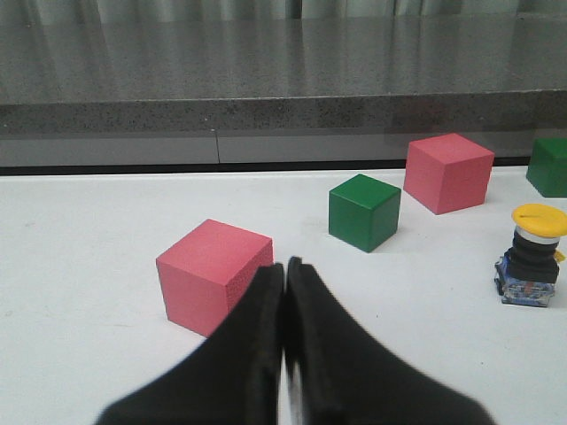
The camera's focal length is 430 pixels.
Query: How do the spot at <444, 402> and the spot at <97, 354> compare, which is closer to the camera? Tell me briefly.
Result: Going with the spot at <444, 402>.
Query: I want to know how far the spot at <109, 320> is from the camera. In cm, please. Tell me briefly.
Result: 34.1 cm, roughly.
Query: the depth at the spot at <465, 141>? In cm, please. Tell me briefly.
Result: Approximately 46.9 cm.
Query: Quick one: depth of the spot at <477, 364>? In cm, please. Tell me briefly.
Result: It's 29.6 cm away.
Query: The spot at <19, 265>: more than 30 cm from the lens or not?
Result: yep
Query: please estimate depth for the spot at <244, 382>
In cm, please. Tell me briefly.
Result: 6.5 cm from the camera.
